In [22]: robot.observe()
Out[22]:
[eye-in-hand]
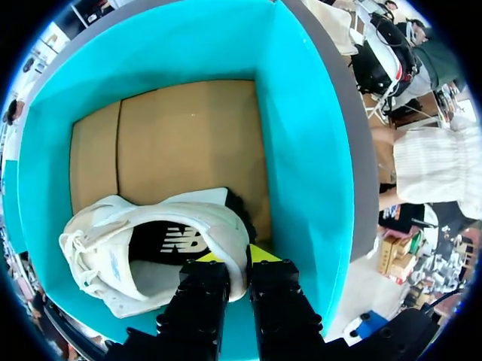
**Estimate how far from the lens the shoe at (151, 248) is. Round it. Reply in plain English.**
13cm.

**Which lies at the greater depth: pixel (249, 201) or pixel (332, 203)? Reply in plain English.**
Pixel (249, 201), I'd say.

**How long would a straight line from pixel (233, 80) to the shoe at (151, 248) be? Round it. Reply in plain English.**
Close to 23cm.

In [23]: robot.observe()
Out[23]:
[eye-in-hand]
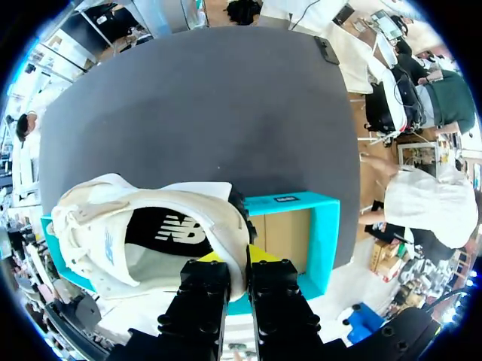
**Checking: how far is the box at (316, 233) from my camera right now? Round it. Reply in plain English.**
Roughly 41cm from the viewpoint.

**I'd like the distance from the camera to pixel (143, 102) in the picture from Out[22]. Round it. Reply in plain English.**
Depth: 18cm.

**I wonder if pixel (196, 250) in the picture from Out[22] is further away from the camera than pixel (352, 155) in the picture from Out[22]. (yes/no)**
no

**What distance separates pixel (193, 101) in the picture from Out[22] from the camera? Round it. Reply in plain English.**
Approximately 19cm.

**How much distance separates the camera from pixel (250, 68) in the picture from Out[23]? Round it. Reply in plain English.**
Maybe 40cm.

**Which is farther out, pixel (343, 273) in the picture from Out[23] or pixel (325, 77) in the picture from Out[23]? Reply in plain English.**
Pixel (343, 273) in the picture from Out[23], by depth.

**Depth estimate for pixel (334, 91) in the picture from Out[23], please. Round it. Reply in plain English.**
It's roughly 42cm from the lens.

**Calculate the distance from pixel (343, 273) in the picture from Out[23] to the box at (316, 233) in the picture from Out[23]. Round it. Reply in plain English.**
Estimated: 170cm.

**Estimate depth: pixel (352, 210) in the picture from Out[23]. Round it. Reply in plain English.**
Maybe 47cm.

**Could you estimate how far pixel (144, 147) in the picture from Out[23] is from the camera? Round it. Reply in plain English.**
About 40cm.

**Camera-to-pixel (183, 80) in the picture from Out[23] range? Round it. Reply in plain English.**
The camera is 39cm from pixel (183, 80) in the picture from Out[23].

